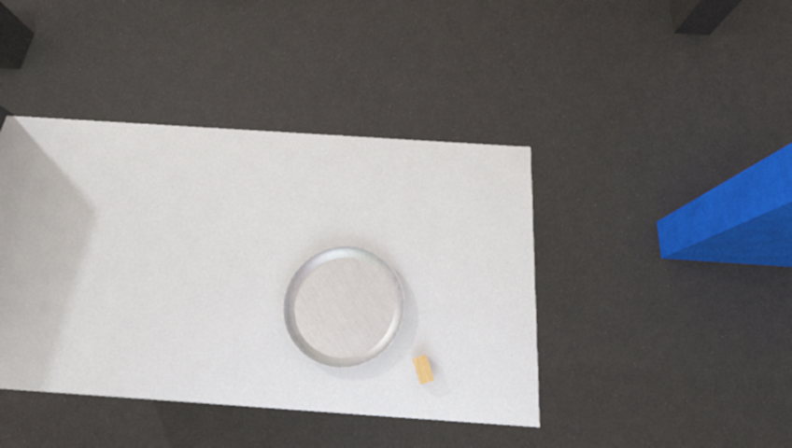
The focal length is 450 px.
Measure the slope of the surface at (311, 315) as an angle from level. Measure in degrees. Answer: 0
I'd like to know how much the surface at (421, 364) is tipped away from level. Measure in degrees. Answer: 1
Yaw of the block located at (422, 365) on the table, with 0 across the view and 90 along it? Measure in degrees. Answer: 73
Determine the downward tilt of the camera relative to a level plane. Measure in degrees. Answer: 71
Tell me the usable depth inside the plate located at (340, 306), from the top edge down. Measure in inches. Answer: 0.6
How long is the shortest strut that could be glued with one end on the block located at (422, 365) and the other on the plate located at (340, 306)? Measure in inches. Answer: 1.6
